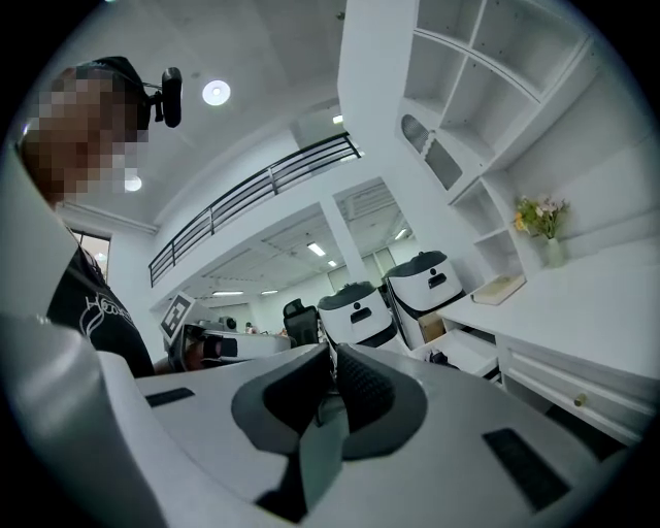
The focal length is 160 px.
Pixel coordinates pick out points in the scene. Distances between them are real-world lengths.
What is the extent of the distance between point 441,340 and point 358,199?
279.2 centimetres

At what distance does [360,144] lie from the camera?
2215 millimetres

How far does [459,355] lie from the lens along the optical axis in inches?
22.04

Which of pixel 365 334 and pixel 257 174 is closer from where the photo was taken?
pixel 365 334

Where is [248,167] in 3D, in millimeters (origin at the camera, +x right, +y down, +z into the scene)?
(-1920, -2259, 2957)

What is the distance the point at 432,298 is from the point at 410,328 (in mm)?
324

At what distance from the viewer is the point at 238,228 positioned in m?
2.40

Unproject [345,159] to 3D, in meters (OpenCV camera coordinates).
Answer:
(0.251, -1.932, 2.482)

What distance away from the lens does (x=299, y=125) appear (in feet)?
10.39

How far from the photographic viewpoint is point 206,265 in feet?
8.22

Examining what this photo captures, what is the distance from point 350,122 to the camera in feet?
6.80

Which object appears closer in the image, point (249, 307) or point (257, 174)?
point (257, 174)

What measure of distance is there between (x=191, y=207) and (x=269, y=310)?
3947 millimetres

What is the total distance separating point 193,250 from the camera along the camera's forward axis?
255.5cm

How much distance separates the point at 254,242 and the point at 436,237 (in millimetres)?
2779

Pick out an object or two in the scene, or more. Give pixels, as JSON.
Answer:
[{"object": "drawer", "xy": [469, 356]}]

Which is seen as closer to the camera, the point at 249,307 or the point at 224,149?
the point at 224,149

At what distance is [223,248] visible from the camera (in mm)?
2424
